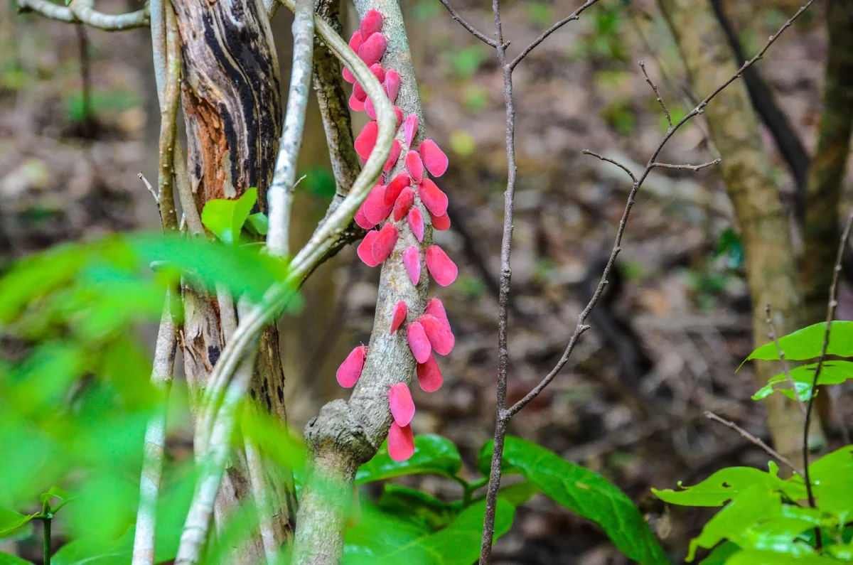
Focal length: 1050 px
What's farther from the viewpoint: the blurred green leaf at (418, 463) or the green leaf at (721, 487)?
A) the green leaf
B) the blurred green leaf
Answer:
B)
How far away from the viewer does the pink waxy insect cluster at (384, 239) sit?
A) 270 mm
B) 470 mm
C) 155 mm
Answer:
B)
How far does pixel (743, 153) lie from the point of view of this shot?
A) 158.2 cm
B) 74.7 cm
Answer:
B)
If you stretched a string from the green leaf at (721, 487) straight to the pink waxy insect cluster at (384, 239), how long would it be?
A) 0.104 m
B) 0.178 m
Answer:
B)
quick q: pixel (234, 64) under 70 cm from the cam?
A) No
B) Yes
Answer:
B)
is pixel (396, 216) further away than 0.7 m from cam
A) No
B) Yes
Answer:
A)
